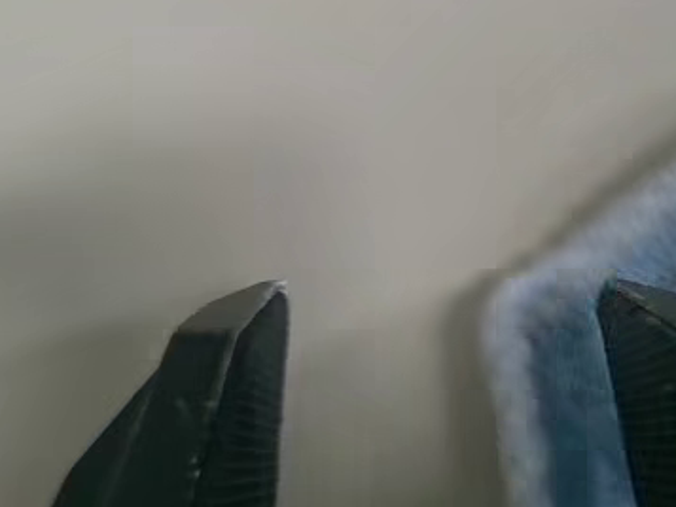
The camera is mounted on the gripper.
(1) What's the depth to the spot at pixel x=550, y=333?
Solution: 10.6 centimeters
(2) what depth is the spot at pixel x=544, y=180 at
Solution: 11.8 centimeters
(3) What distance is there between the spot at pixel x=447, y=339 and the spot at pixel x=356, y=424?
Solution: 1.8 centimeters
